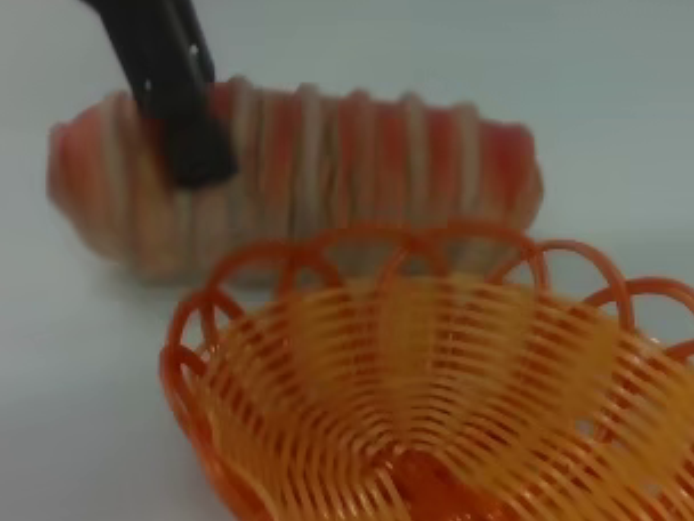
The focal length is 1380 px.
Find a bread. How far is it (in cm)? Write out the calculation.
Location: (366, 163)
Edges: (54, 200), (532, 143)
Size in the image = √((532 − 54)² + (200 − 143)²) = 481 px
Actual size ≈ 13.7 cm
Distance from the camera = focal length × actual size ÷ size in the image = 1380 × 13.7 ÷ 481 = 39.3 cm
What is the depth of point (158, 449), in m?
0.339
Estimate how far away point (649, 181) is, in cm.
49.4
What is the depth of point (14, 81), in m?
0.560
